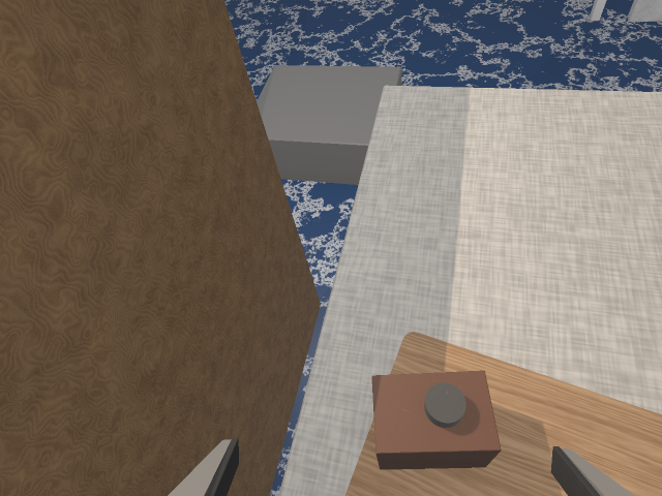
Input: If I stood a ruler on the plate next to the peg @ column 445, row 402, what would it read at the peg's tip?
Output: 15 mm
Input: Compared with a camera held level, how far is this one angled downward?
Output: 54°
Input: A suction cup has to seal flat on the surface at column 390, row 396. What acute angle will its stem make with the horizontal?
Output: 90°
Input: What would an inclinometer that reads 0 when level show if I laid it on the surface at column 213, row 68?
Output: 90°
